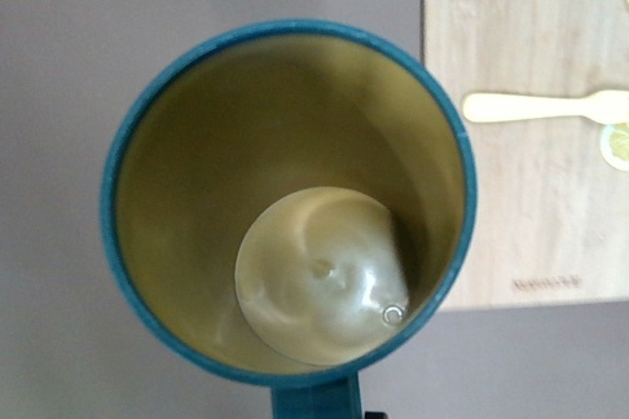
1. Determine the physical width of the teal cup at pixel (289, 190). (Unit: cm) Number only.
7.5
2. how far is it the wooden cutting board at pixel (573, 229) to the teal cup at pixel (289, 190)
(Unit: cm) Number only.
37.3
